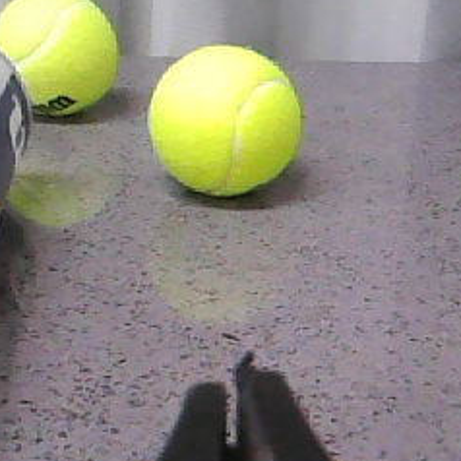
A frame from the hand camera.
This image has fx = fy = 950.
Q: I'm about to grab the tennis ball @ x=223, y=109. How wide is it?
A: about 6.6 cm
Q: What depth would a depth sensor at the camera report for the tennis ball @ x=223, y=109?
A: about 39.7 cm
